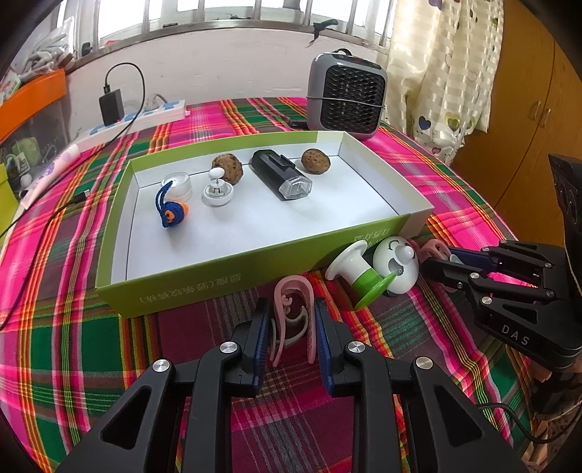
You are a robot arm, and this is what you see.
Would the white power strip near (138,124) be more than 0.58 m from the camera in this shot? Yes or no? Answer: no
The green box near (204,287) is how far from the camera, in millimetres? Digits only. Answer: 114
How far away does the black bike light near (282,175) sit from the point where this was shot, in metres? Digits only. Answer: 0.182
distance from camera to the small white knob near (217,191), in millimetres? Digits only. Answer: 167
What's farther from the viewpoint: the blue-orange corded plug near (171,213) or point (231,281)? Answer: blue-orange corded plug near (171,213)
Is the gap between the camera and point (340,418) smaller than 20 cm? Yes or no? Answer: yes
